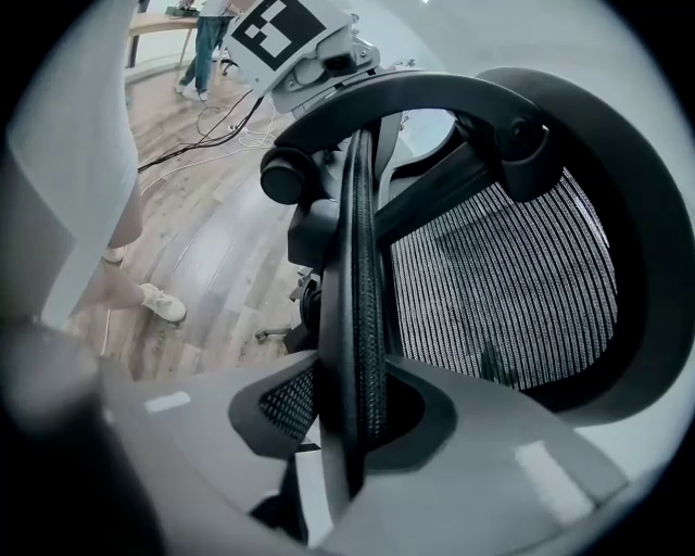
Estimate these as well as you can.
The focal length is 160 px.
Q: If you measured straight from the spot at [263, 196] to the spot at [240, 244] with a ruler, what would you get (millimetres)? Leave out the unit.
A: 488
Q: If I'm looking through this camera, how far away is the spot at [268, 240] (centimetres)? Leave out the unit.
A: 111.1
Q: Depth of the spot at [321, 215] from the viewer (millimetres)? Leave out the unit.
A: 113
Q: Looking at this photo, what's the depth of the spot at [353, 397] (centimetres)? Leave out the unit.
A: 7.1
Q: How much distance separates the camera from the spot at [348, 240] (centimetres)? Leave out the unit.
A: 10.2
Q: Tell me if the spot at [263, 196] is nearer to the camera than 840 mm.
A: nope
